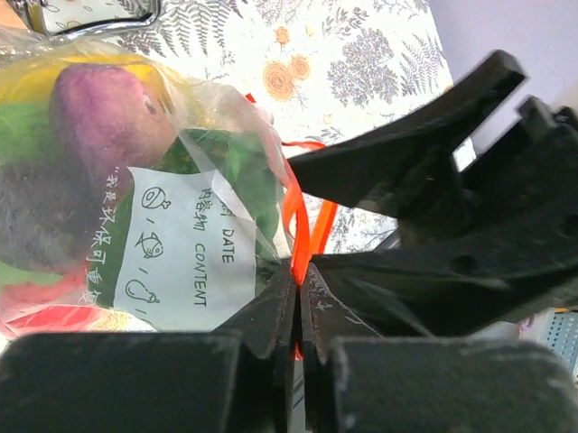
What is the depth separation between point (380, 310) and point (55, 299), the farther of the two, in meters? roughly 0.060 m
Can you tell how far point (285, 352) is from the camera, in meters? roughly 0.068 m
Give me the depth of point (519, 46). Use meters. roughly 0.593 m
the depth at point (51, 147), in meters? roughly 0.207 m
